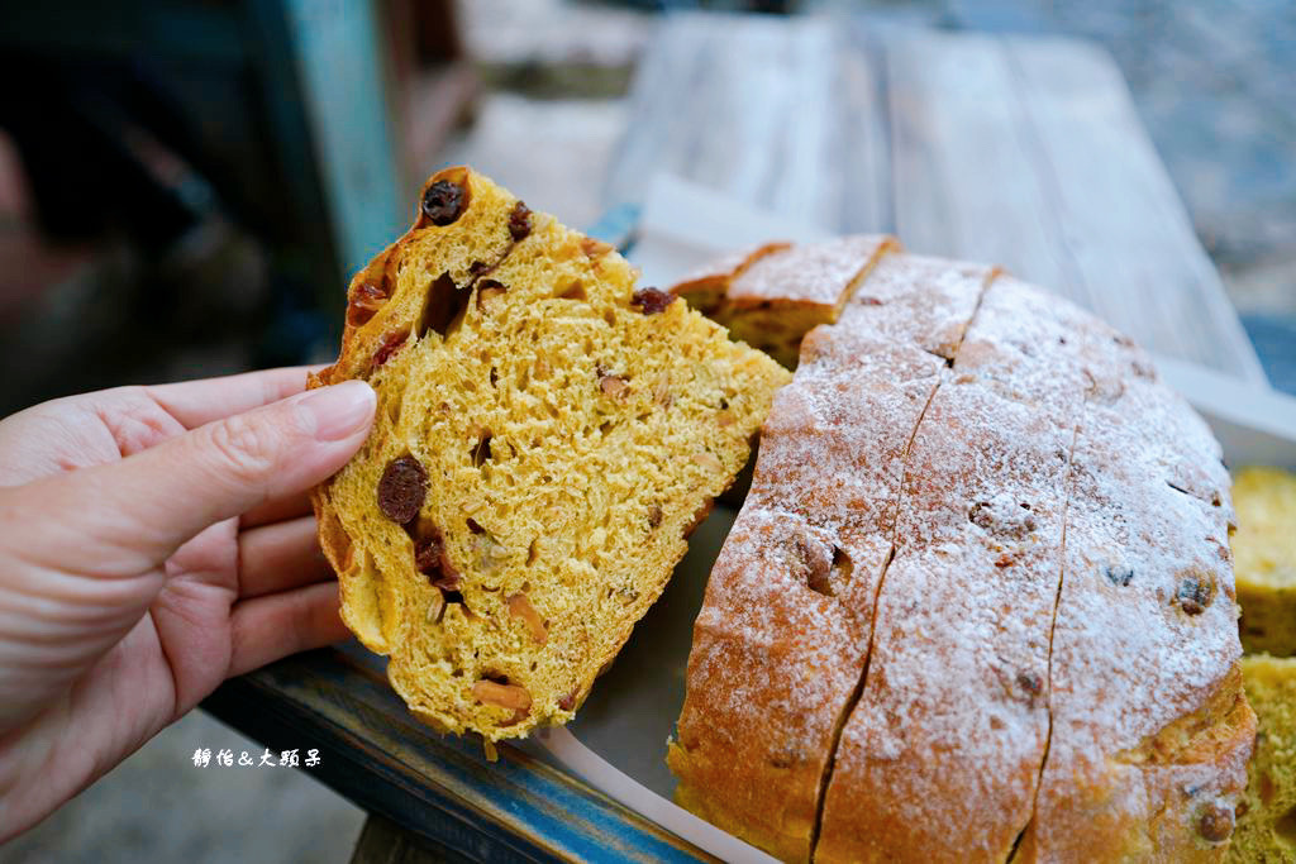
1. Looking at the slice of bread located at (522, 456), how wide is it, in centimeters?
About 8.7 centimeters.
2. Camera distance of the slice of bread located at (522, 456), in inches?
About 9.1 inches.
